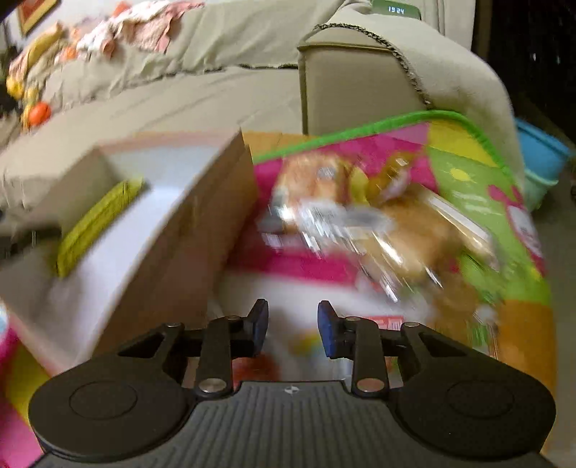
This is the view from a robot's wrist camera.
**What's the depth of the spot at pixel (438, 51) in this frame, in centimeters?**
20.7 cm.

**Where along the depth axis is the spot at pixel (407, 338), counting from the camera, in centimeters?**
7.7 cm.

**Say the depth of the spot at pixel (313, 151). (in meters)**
0.275 m.

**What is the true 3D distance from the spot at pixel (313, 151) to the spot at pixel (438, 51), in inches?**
7.6 in.

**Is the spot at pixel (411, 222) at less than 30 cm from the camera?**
Yes.

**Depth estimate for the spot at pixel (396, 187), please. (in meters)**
0.178 m.

